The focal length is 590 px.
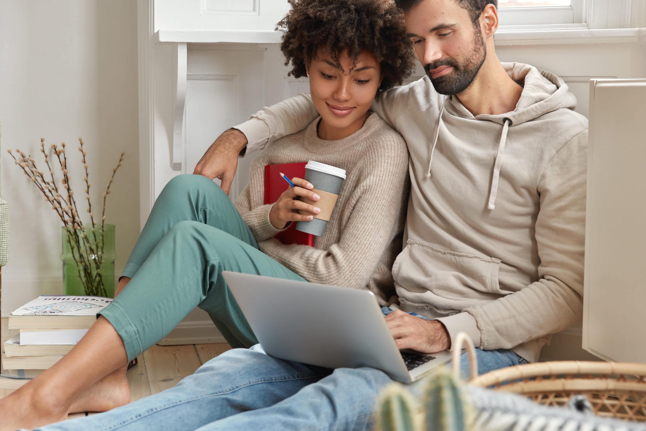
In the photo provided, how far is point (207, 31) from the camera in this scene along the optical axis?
68.6 inches

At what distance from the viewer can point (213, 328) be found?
2037 millimetres

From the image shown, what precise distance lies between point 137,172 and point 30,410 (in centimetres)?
141

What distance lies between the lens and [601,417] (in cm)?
57

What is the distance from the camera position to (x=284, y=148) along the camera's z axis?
5.45 ft

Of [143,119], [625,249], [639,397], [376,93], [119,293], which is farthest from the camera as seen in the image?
[143,119]

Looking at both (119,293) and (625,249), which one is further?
(119,293)

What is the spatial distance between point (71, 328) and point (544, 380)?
1309 mm

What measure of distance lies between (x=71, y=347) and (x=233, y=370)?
29.8 inches

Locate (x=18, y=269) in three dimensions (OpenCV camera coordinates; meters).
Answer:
(-1.18, 0.21, 2.29)

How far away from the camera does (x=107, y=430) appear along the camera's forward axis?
2.96 ft

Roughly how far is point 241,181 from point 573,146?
1110 mm

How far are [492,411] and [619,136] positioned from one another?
644 mm

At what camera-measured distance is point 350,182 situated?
150 centimetres

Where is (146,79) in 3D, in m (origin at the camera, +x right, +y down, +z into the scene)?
(-0.60, -0.46, 1.99)

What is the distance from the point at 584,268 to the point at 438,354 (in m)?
0.32

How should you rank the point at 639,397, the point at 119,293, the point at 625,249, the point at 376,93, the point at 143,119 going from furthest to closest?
the point at 143,119 > the point at 376,93 > the point at 119,293 > the point at 625,249 > the point at 639,397

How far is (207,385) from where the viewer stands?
1.06 meters

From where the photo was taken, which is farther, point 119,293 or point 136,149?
point 136,149

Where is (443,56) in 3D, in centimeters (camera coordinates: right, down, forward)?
(28, -37, 136)

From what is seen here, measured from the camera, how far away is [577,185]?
1.20 m

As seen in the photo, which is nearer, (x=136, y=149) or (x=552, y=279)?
(x=552, y=279)

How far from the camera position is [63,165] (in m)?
2.21
